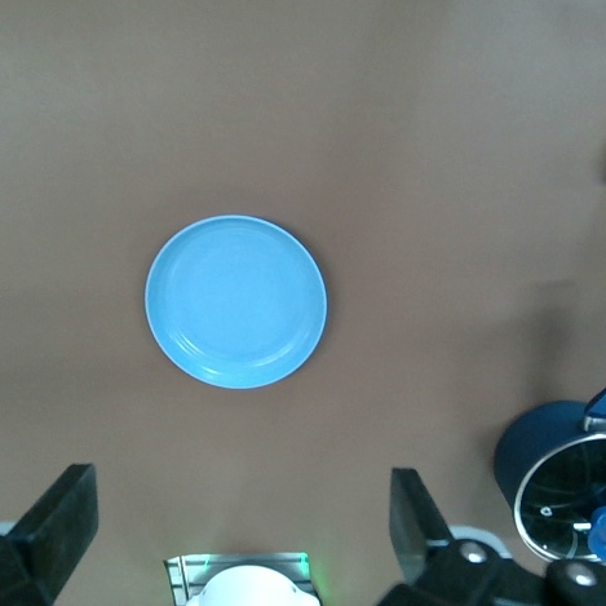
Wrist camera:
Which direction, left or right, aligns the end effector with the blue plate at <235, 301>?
Left
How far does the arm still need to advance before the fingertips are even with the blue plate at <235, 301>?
Roughly 40.3 centimeters
